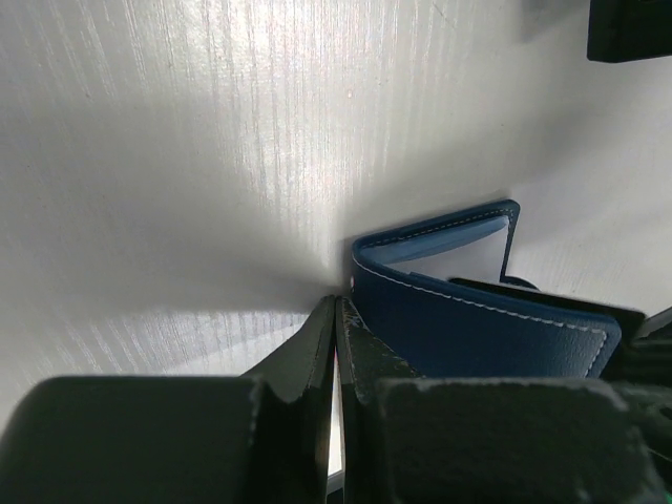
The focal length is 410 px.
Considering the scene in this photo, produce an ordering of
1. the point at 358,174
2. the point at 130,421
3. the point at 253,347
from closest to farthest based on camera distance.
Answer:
1. the point at 130,421
2. the point at 358,174
3. the point at 253,347

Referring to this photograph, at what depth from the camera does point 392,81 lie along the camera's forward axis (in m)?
0.116

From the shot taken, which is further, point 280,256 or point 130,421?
point 280,256

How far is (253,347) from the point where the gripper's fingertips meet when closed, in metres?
0.035

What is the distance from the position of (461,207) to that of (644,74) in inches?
3.33

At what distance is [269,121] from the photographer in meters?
0.108

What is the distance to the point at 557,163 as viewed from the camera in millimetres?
164

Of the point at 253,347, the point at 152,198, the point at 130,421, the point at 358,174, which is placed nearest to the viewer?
the point at 130,421

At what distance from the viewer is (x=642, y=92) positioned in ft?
0.525

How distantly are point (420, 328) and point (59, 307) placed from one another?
10.4 centimetres

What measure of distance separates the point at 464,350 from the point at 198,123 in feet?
0.317

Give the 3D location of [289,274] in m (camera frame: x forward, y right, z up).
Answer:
(0.139, -0.019, -0.005)

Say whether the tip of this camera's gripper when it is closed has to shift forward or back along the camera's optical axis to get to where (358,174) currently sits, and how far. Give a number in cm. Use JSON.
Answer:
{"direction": "back", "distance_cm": 2.1}

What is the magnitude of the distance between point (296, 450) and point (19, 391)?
0.113m

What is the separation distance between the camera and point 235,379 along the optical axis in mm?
34

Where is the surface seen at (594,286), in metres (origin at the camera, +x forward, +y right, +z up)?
(0.237, 0.143, -0.015)

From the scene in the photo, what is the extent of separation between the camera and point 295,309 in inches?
5.84

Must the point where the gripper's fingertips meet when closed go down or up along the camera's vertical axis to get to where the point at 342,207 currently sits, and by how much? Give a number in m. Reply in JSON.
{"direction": "up", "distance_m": 0.034}

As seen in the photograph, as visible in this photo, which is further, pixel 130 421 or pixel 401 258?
pixel 401 258

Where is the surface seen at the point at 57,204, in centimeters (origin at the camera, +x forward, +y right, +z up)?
(9.7, -6.9, 1.4)

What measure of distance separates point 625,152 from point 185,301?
0.616ft

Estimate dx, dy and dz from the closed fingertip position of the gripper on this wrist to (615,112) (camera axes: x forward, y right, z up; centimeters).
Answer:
(1.1, 10.7, 7.5)

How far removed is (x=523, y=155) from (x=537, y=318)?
7.1 cm

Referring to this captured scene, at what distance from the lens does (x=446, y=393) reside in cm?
3.3

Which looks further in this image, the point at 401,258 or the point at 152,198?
the point at 401,258

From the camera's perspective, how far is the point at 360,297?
14.2 centimetres

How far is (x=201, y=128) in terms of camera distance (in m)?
0.102
